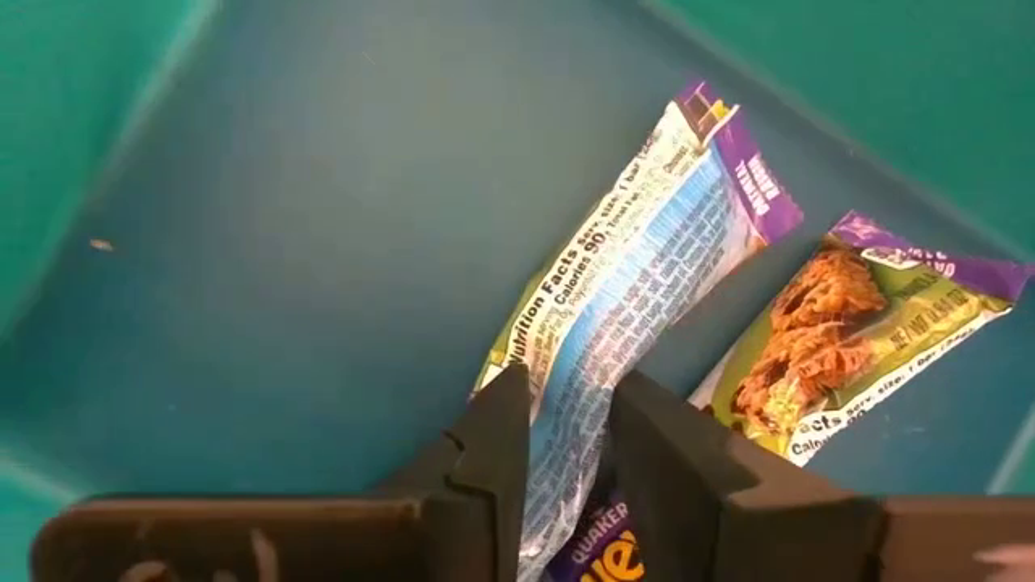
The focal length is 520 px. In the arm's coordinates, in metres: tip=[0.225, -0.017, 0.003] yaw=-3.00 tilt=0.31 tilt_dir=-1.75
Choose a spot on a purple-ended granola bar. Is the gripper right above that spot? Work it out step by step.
Purple-ended granola bar: at (623, 316)
Going straight down, the gripper lands at: (571, 381)
Offset right in the image ≈ 0.011 m
Offset up in the image ≈ 0.014 m
Image right, in the arm's axes = (cos(yaw), sin(yaw)) = (cos(-3.00), sin(-3.00)) = (-0.990, -0.141)
Image up, in the arm's axes = (-sin(yaw), cos(yaw)) = (0.141, -0.990)
Move = offset right · image right + offset up · image up = 0.011 · (-0.990, -0.141) + 0.014 · (0.141, -0.990) = (-0.009, -0.015) m
Goal = tip + move = (0.225, -0.017) + (-0.009, -0.015) = (0.216, -0.032) m
Distance to move = √((-0.009)² + (-0.015)²) = 0.017 m
Lined up (within 0.02 m)? 0.017 < 0.02, so yes
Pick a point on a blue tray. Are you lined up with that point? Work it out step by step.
Blue tray: at (243, 243)
Going straight down, the gripper lands at: (571, 381)
Offset right in the image ≈ -0.073 m
Offset up in the image ≈ 0.030 m
Image right, in the arm's axes = (cos(yaw), sin(yaw)) = (cos(-3.00), sin(-3.00)) = (-0.990, -0.141)
Image up, in the arm's axes = (-sin(yaw), cos(yaw)) = (0.141, -0.990)
Move = offset right · image right + offset up · image up = -0.073 · (-0.990, -0.141) + 0.030 · (0.141, -0.990) = (0.076, -0.019) m
Goal = tip + move = (0.225, -0.017) + (0.076, -0.019) = (0.301, -0.036) m
Distance to move = √(0.076² + (-0.019)²) = 0.078 m
Lined up (within 0.02 m)? 0.078 ≥ 0.02, so no
